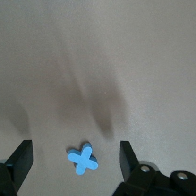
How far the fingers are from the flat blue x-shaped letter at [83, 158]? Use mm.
9
